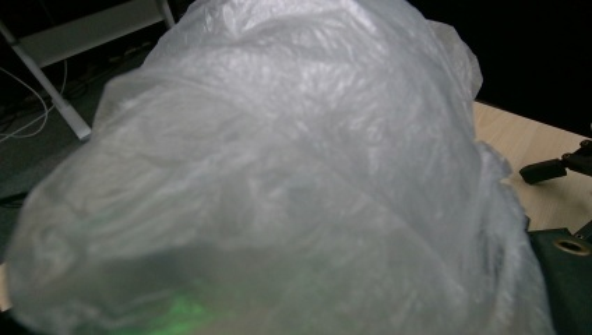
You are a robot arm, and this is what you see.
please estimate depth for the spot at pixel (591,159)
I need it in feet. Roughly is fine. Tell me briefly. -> The camera is 1 foot from the spot at pixel (591,159).
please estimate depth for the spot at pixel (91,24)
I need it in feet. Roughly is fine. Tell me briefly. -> The camera is 5 feet from the spot at pixel (91,24).
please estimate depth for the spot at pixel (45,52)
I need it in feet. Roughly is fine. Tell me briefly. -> The camera is 5 feet from the spot at pixel (45,52).
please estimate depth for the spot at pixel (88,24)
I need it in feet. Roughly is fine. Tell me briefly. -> The camera is 5 feet from the spot at pixel (88,24).
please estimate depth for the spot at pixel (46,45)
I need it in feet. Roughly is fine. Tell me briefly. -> The camera is 5 feet from the spot at pixel (46,45).
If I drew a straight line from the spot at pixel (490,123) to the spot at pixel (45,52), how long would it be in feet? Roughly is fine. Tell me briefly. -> Looks like 6 feet.
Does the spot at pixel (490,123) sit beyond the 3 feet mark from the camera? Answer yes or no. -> no
